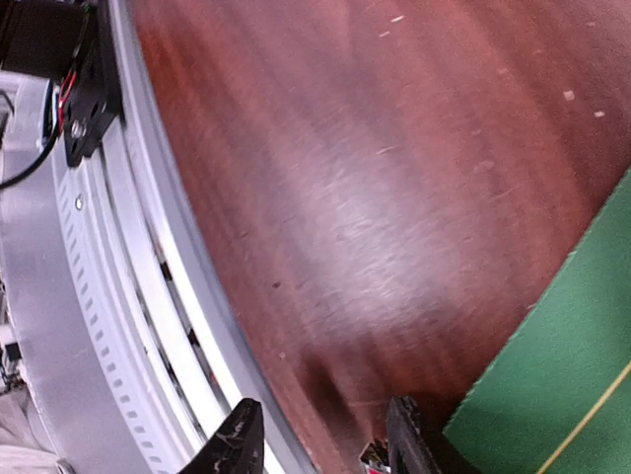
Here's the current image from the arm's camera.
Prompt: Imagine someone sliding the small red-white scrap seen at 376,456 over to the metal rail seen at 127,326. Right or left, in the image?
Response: Left

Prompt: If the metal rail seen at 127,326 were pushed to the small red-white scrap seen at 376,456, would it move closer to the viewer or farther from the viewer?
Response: Closer

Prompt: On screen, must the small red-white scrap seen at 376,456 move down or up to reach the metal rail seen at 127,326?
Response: Up

